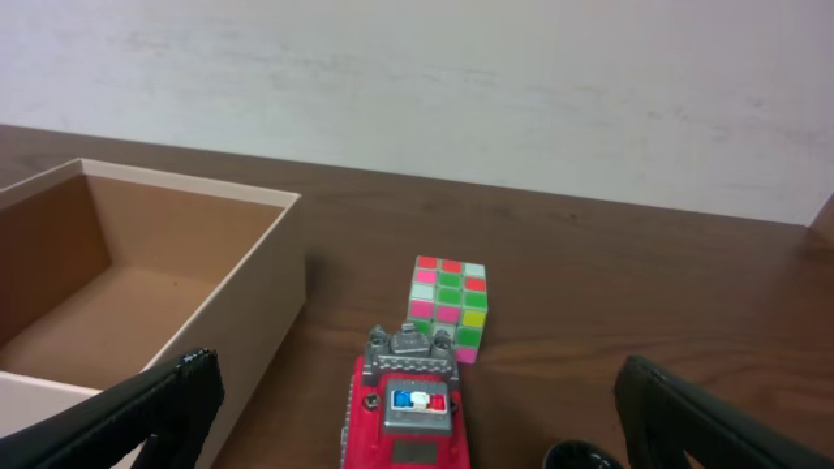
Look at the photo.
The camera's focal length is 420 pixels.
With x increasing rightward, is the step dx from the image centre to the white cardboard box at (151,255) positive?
No
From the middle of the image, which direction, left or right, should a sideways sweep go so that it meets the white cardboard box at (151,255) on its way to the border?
Left
